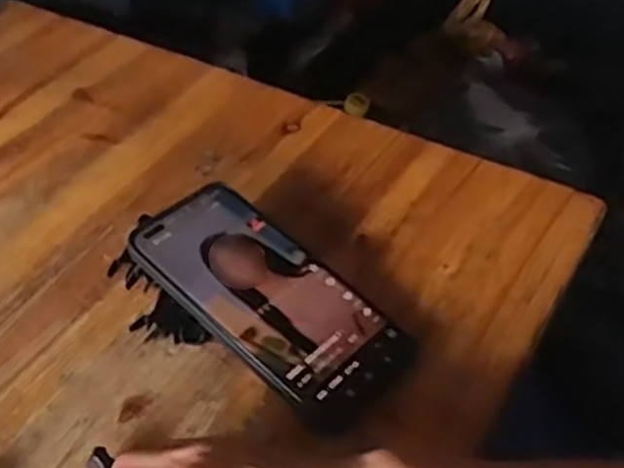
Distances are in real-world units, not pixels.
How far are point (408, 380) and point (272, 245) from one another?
11.4 cm

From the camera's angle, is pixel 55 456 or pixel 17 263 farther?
pixel 17 263

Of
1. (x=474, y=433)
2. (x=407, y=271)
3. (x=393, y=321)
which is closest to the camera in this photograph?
(x=474, y=433)

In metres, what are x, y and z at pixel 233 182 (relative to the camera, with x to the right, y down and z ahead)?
(-0.056, -0.037, 0.544)

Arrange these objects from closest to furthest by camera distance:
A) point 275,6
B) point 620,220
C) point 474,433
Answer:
point 474,433
point 620,220
point 275,6

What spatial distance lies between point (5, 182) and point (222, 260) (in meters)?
0.21

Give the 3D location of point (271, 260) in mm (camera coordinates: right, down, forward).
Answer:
(-24, 15, 444)

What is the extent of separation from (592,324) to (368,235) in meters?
0.29

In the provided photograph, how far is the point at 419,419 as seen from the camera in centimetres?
38.2

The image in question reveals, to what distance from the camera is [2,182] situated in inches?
21.41

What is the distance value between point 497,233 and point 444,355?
0.364 ft

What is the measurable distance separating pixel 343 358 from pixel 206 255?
0.10 metres

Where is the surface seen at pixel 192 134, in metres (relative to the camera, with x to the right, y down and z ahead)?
(-0.092, -0.076, 0.583)

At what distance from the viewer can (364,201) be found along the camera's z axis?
1.727 feet

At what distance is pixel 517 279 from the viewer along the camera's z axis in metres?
0.47

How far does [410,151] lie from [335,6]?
3.022 ft

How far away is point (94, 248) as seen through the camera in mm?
492

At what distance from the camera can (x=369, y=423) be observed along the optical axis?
1.242 ft

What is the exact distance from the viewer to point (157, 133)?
584 millimetres

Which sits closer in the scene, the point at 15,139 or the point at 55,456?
the point at 55,456

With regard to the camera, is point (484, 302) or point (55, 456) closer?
point (55, 456)

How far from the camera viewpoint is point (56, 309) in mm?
455

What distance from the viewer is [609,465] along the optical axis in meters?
0.35
